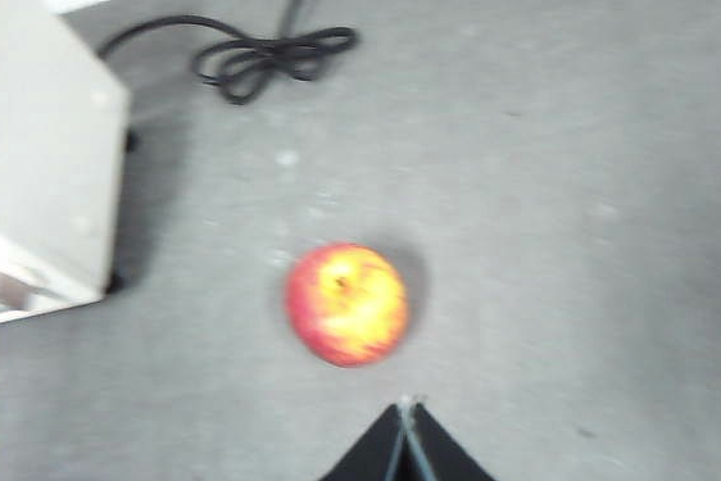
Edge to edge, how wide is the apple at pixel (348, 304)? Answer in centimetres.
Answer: Edge to edge, the apple at pixel (348, 304) spans 7.4 centimetres.
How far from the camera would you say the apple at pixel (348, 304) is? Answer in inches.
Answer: In camera coordinates, the apple at pixel (348, 304) has a depth of 13.3 inches.
